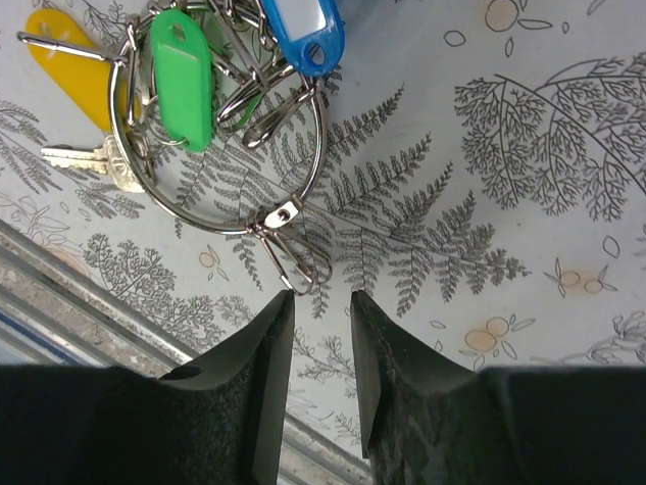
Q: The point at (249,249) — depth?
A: About 0.173 m.
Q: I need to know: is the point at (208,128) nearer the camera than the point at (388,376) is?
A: No.
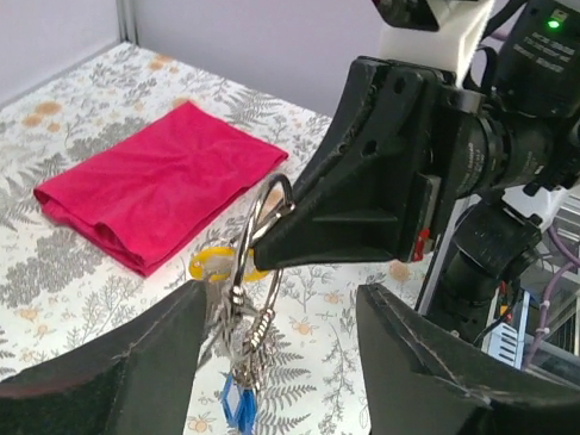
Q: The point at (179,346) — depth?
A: About 0.112 m.
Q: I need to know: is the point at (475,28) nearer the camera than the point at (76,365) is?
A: No.
